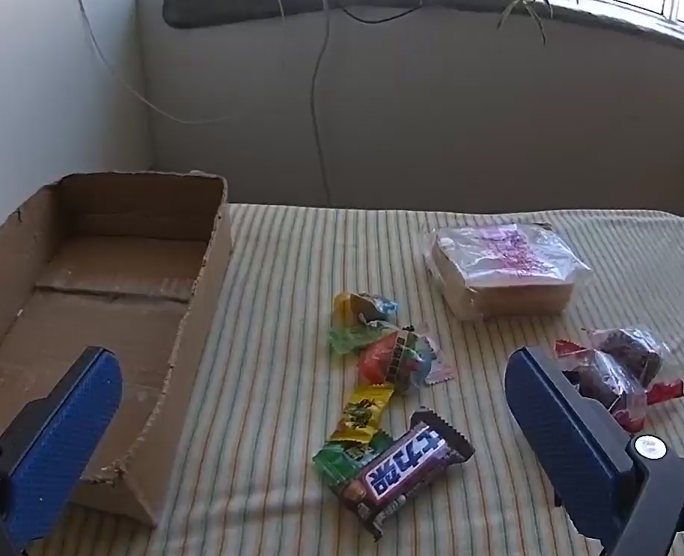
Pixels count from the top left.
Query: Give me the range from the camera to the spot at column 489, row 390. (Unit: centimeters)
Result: 28.1 centimeters
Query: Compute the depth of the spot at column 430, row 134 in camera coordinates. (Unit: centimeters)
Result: 72.5 centimeters
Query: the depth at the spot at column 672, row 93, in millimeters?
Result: 675 millimeters
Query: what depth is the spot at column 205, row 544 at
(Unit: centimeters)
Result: 19.3 centimeters
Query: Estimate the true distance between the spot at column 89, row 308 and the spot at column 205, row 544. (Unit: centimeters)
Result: 19.6 centimeters
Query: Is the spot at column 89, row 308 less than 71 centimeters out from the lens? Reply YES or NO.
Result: YES
